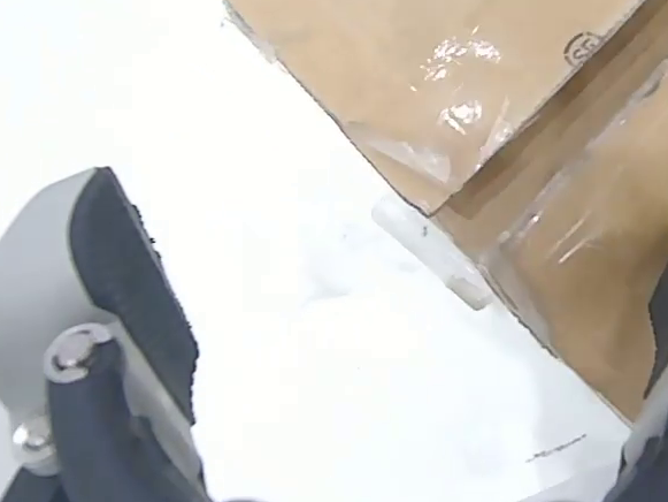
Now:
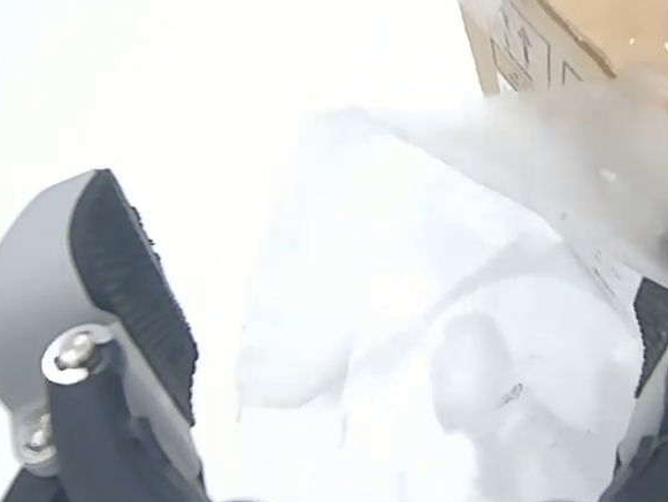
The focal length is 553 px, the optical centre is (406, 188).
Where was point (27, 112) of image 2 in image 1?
[77, 4]
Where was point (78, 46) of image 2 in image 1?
out of view
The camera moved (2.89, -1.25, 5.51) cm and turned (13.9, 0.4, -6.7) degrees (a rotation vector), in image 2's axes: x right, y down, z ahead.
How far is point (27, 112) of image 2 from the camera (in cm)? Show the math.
In image 1: (77, 4)
Lens distortion: too large to triangulate
Estimated depth ≈ 39.4 cm
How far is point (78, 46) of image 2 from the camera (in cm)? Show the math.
In image 1: out of view, so can't triangulate
Estimated depth ≈ 40.4 cm
